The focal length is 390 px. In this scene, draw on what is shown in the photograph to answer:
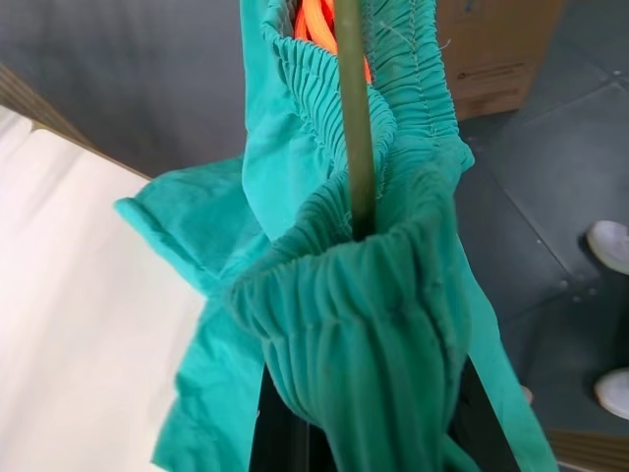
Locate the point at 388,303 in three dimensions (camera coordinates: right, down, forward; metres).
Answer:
(0.012, 0.011, 0.061)

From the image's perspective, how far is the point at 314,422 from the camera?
0.200 feet

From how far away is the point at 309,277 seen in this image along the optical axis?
2.45 inches

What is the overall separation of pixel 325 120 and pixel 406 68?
0.031 meters

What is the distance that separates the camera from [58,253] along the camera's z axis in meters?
0.340

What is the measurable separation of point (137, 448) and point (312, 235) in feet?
0.852

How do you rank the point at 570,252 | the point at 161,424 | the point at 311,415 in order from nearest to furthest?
the point at 311,415 < the point at 161,424 < the point at 570,252

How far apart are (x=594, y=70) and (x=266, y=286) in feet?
4.538

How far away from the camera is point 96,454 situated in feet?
0.848

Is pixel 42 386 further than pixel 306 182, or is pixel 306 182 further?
pixel 42 386

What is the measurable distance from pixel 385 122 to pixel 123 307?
0.905 feet

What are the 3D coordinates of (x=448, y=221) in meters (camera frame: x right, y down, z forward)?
(0.024, -0.002, 0.068)

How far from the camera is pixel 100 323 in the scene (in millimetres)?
300

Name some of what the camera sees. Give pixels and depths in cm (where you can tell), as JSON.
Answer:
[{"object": "elastic waistband", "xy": [358, 286], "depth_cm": 6.0}, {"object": "hanger", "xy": [354, 117]}]

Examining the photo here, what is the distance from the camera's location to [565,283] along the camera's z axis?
877mm

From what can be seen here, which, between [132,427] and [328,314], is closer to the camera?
[328,314]

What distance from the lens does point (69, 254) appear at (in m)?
0.337

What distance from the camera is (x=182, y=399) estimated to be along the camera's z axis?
9.14 inches
